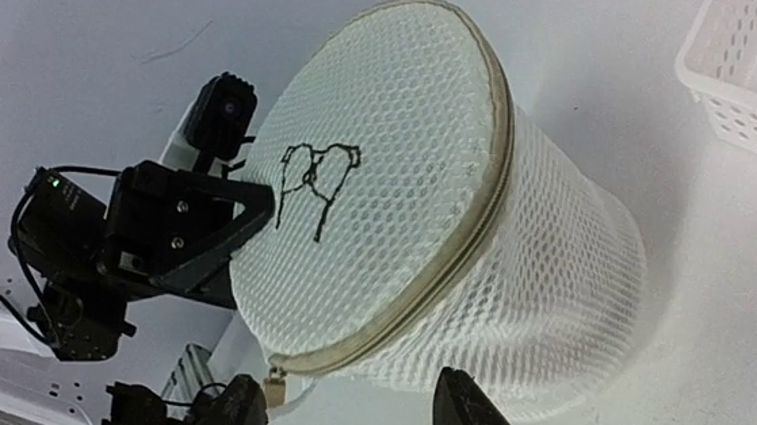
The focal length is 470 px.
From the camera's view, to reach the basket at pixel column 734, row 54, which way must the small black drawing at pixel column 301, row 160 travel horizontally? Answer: right
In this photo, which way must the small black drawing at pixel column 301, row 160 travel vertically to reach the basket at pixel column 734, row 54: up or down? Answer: up
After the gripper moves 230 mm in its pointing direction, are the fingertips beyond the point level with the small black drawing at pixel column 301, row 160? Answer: yep
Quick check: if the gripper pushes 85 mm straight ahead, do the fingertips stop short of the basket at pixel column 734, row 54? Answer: yep
